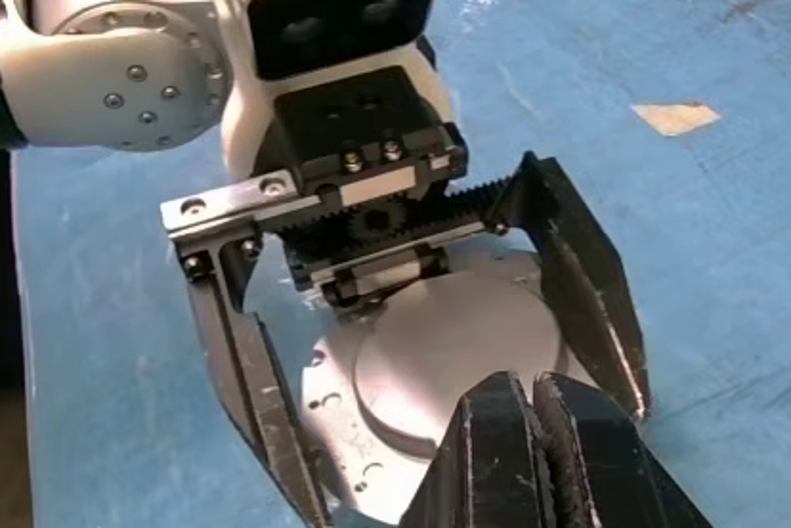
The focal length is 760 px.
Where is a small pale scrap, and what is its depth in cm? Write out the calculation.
Pixel: (667, 119)
Edges: (647, 121), (719, 117)
Size in pixels = sqrt((719 - 647)^2 + (121 - 117)^2) = 72 px
Actual size: about 2.8 cm
Depth = focal length * actual size / size in pixels = 760 * 2.8 / 72 = 29.6 cm
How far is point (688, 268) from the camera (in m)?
0.25
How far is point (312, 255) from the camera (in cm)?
20.2
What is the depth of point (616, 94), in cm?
32.2
